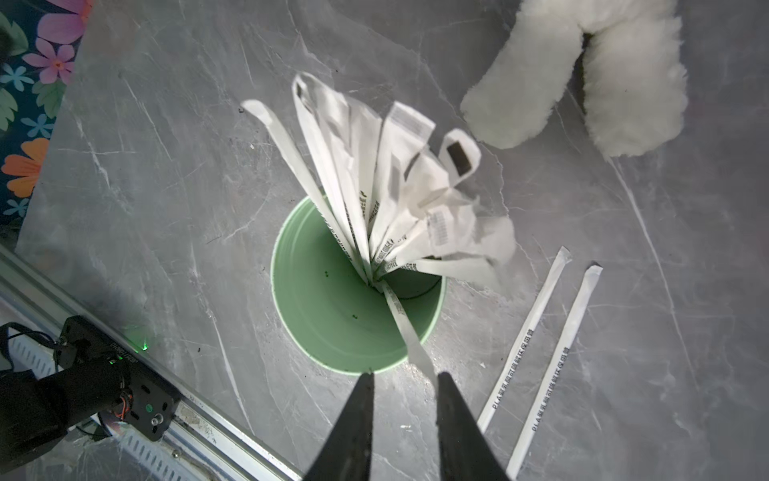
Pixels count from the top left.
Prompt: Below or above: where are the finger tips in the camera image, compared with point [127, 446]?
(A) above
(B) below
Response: A

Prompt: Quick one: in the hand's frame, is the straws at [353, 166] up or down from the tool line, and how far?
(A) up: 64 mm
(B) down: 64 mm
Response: A

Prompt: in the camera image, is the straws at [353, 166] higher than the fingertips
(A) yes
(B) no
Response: A

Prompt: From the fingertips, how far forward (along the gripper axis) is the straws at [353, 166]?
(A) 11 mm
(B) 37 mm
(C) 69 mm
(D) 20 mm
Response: B

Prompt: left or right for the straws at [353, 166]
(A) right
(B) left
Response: B

